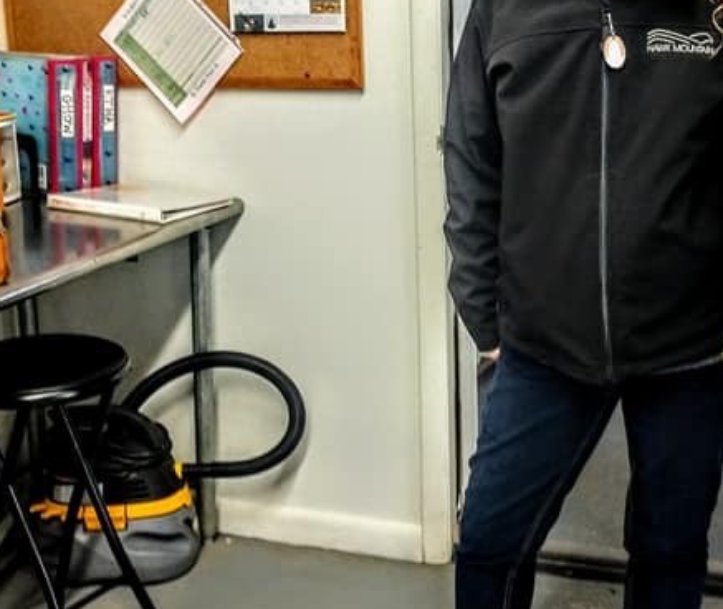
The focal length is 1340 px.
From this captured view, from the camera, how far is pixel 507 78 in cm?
189

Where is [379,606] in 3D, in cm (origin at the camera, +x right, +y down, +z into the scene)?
(4, 61, 277)

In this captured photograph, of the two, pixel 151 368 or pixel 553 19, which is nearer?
pixel 553 19

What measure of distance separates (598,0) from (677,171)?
257 millimetres

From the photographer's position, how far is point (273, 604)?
278 cm

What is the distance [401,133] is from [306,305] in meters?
0.44

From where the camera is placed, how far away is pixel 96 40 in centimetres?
290

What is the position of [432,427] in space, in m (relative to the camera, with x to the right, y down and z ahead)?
(0.15, 0.26, 2.88)

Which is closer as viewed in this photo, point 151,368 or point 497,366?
point 497,366

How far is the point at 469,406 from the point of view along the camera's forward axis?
2.92 m

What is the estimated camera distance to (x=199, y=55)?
284 centimetres

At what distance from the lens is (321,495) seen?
3023 millimetres

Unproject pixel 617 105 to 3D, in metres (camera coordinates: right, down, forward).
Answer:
(0.35, -0.27, 1.80)

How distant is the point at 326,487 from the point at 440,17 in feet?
3.51

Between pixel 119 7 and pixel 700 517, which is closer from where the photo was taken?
pixel 700 517

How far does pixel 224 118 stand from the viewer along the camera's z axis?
9.41ft

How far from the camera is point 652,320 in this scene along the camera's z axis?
1851mm

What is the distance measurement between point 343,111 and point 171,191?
436 millimetres

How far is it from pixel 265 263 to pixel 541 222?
113 cm

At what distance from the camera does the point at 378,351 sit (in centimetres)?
289

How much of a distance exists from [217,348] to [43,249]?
68 centimetres
